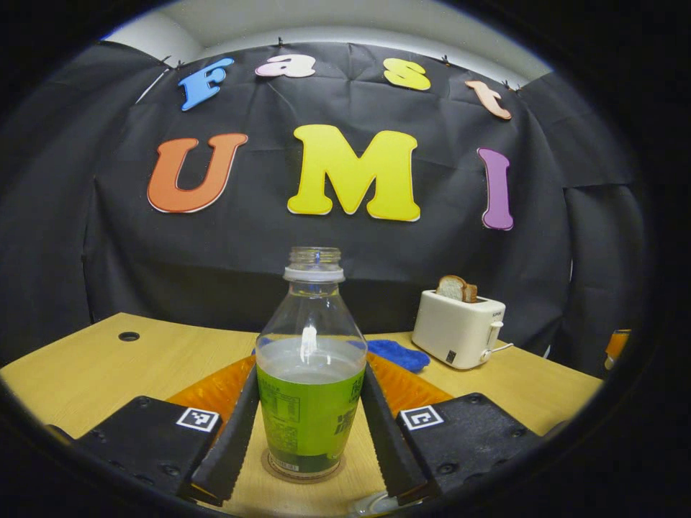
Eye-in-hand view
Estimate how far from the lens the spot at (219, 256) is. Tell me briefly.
47 cm from the camera.
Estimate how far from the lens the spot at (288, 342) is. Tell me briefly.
10 cm from the camera.
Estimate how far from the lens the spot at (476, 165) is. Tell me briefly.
59 cm from the camera.
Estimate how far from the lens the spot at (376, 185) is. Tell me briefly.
54 cm from the camera.
